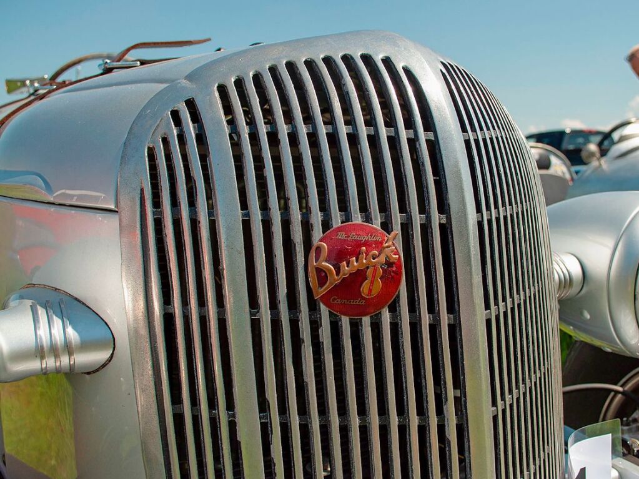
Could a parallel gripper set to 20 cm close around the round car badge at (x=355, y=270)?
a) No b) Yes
b

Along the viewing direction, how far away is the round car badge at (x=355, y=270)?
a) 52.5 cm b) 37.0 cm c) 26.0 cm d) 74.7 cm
d

